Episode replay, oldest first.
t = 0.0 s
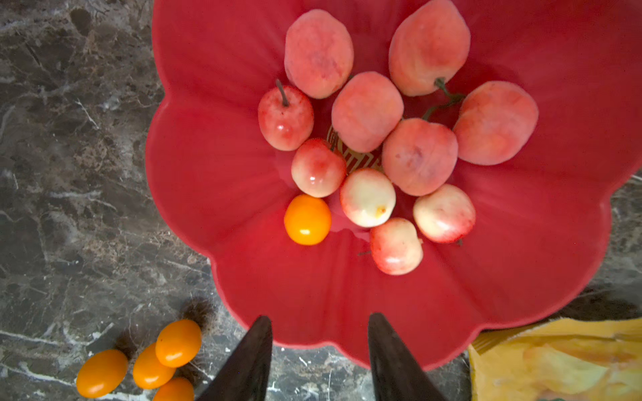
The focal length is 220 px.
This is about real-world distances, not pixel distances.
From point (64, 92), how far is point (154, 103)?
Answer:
It comes to 7.4 cm.
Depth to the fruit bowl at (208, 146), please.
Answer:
The depth is 14.0 cm.
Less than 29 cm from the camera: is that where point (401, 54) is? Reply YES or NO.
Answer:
YES
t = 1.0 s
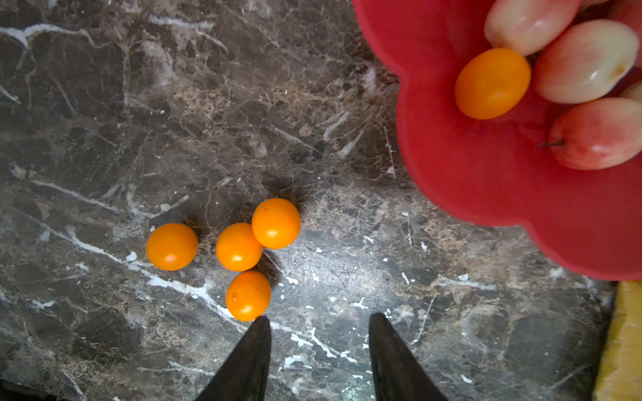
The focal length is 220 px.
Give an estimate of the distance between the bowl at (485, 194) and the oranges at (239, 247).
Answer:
Roughly 15.2 cm.
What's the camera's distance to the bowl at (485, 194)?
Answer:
Roughly 11.7 cm from the viewpoint.
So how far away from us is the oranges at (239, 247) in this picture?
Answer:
15.6 cm or so.
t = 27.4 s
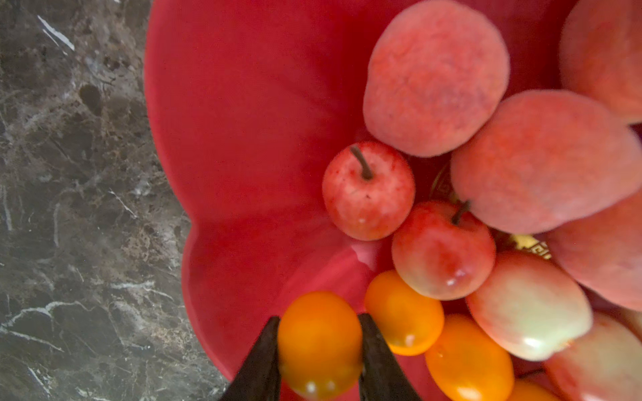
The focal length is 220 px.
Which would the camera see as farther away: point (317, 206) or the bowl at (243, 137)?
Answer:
Point (317, 206) sits farther back.
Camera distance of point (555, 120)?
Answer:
It's about 5.7 cm away.
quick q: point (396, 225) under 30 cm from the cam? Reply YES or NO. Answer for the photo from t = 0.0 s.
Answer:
YES
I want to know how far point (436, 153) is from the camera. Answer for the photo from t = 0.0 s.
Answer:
I'd estimate 12.1 cm.
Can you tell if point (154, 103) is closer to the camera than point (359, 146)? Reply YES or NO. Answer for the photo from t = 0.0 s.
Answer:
NO
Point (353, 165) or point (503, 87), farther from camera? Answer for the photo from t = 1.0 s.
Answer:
Point (353, 165) is further.
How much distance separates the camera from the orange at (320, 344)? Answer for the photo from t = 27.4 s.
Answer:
I'd say 7.2 cm.
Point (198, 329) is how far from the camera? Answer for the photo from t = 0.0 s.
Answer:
Close to 19.2 cm.
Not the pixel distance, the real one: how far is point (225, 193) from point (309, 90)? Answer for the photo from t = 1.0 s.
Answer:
Somewhere around 9.6 cm.
